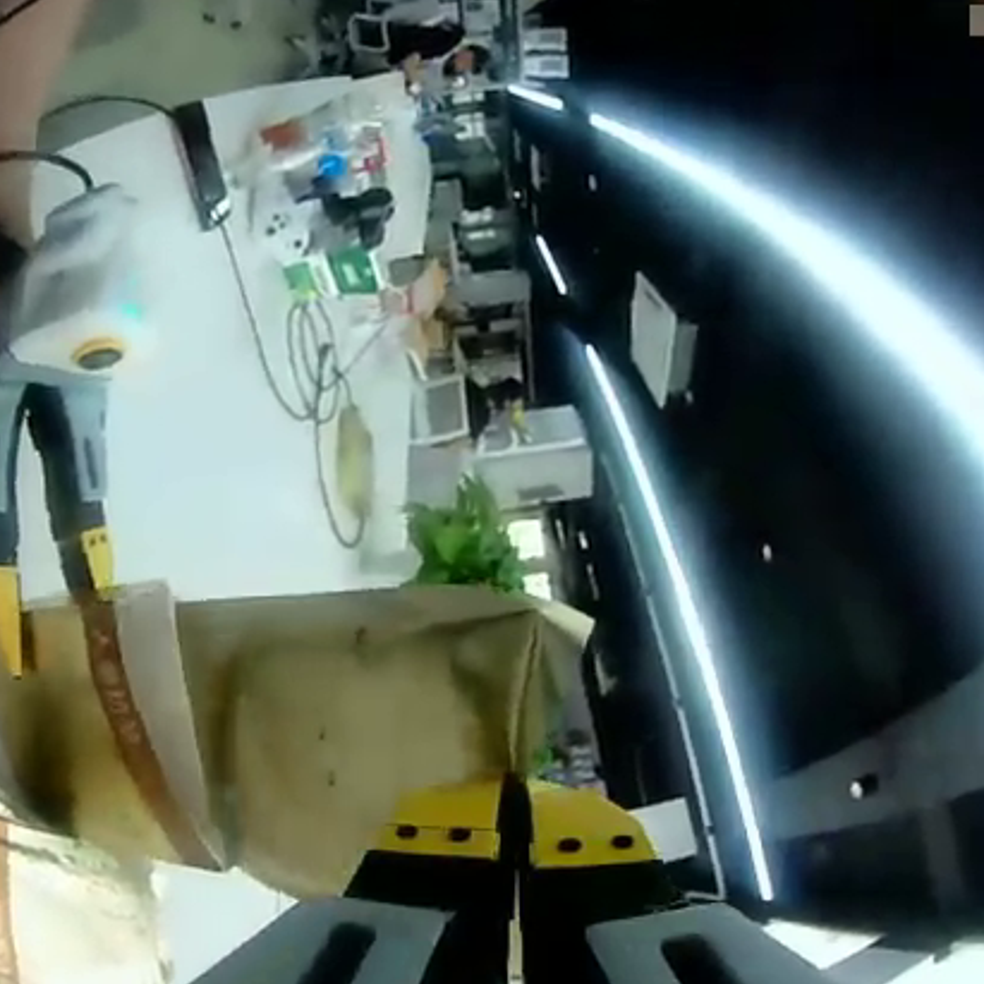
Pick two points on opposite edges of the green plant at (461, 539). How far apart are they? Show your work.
True size ≈ 16.2 cm
Opposite edges: (414, 548), (506, 531)
Size in the image = sqrt((506 - 414)^2 + (548 - 531)^2) = 94 px
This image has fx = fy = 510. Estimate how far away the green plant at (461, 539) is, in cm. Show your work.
Distance from the camera = focal length * true size / size in the image = 510 * 16.2 / 94 = 87.9 cm
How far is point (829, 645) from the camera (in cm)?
257.5
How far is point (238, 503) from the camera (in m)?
0.487
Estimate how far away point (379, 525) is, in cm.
108.6
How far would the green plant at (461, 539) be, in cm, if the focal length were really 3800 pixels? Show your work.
Distance from the camera = focal length * true size / size in the image = 3800 * 16.2 / 94 = 654.9 cm
